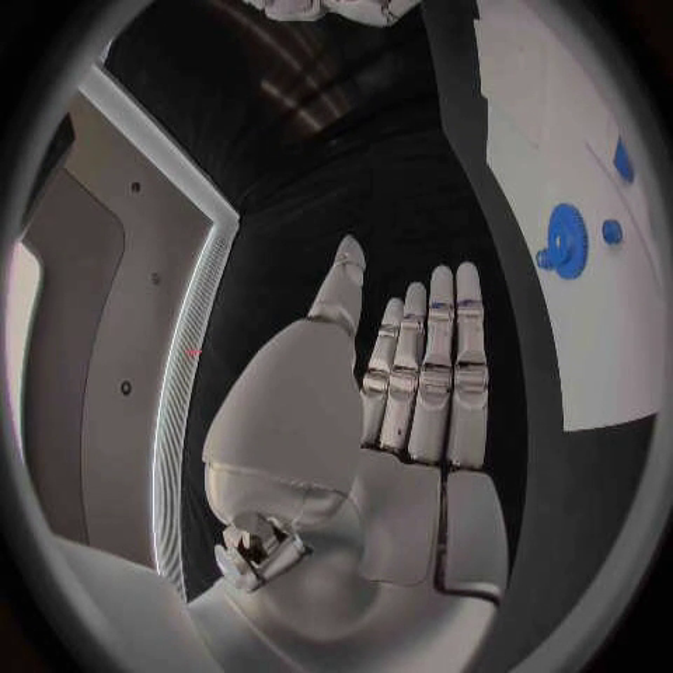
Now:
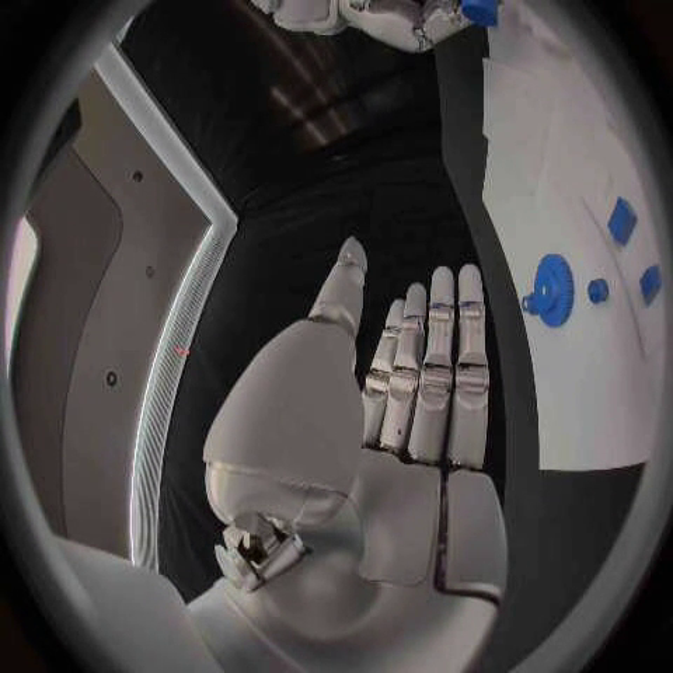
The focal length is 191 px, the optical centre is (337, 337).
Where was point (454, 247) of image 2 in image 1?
[462, 219]
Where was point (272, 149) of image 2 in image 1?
[268, 141]
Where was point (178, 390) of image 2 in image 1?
[193, 392]
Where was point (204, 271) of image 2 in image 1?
[209, 272]
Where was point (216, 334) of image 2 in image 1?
[226, 332]
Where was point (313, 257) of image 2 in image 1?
[318, 243]
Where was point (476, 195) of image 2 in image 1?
[479, 159]
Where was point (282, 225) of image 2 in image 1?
[284, 215]
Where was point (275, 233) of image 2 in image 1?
[278, 225]
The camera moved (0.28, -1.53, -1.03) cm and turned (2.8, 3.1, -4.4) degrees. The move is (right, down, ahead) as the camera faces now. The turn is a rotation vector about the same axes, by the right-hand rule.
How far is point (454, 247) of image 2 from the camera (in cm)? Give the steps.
Match in image 1: (462, 219)
Lens distortion: too large to triangulate
Estimated depth ≈ 69.9 cm
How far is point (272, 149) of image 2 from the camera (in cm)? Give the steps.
Match in image 1: (268, 141)
Lens distortion: too large to triangulate
Estimated depth ≈ 108.5 cm
